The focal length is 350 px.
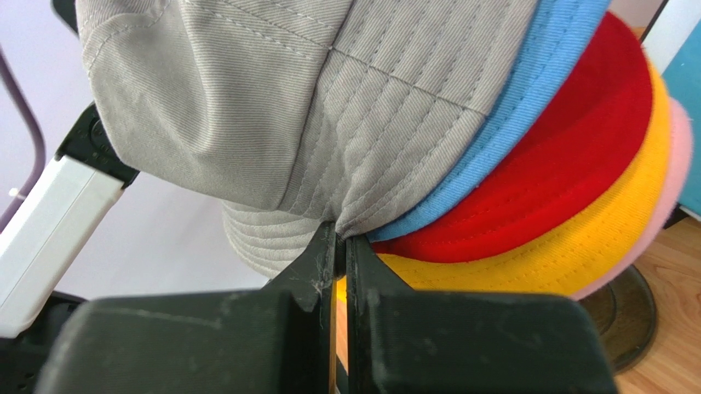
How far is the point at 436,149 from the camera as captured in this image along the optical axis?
0.342ft

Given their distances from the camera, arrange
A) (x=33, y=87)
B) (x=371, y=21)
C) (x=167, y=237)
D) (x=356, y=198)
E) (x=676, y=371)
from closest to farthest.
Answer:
1. (x=371, y=21)
2. (x=356, y=198)
3. (x=676, y=371)
4. (x=33, y=87)
5. (x=167, y=237)

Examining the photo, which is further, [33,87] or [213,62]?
[33,87]

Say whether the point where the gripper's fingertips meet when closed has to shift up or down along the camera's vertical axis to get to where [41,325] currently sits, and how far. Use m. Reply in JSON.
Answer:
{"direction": "down", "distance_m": 0.112}

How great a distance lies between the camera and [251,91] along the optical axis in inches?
4.18

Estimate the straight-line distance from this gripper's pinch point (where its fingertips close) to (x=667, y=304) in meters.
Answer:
0.397

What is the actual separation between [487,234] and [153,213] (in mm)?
657

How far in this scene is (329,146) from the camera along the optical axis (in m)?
0.112

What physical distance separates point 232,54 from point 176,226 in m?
0.644

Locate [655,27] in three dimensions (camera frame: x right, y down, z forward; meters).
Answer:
(0.345, -0.188, 0.391)

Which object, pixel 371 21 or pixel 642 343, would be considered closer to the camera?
pixel 371 21

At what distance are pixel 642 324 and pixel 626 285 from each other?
4.0cm

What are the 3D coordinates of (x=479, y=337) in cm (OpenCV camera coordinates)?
(1.2, 1.3, 3.2)

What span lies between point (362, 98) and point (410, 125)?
0.016 m

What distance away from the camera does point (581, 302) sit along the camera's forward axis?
38.1 centimetres

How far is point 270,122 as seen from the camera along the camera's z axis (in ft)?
0.362

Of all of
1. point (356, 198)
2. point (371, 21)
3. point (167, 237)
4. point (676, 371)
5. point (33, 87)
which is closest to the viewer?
point (371, 21)

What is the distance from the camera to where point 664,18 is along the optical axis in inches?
15.03

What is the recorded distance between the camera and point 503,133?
0.097 meters

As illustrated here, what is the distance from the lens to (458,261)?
12.5 cm

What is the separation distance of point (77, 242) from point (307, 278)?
0.324 metres

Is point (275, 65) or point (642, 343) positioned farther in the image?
point (642, 343)

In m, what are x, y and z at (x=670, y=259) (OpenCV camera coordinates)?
(0.345, 0.067, 0.371)

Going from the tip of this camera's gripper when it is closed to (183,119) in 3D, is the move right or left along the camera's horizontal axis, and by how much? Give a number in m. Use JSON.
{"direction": "left", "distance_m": 0.052}

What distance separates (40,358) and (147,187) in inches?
13.28

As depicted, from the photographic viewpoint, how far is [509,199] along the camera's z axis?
0.116m

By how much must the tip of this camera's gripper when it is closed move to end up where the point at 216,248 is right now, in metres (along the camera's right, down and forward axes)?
(-0.266, 0.092, 0.576)
